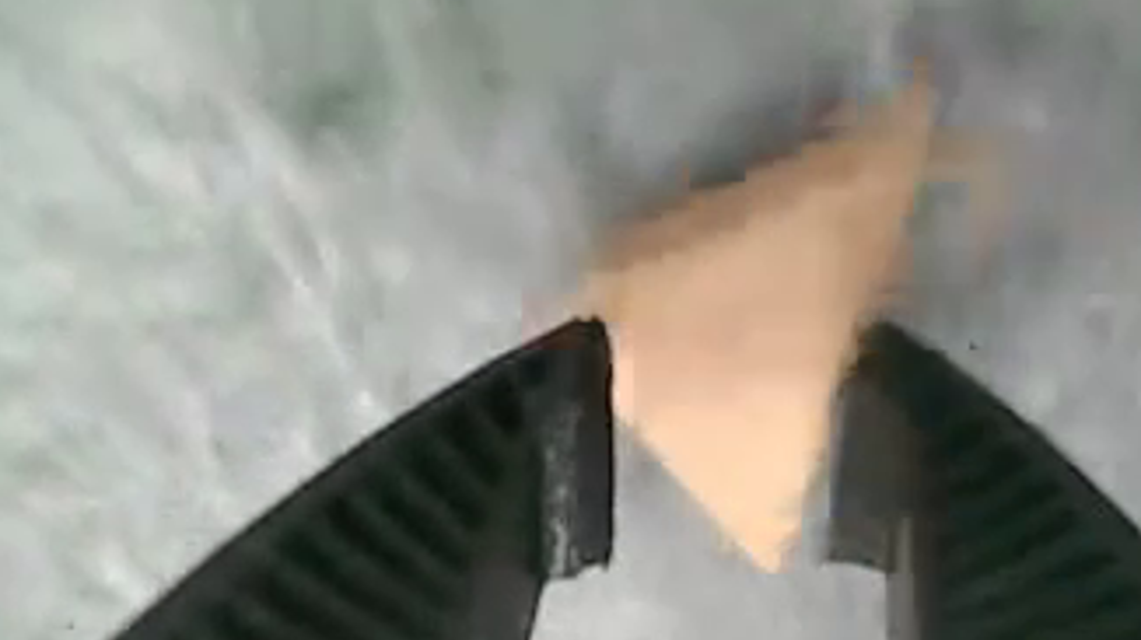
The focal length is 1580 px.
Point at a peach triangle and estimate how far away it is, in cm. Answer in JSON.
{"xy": [764, 281], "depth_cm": 12.9}
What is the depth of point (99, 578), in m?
0.155
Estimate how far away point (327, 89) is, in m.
0.132
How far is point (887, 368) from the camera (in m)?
0.125
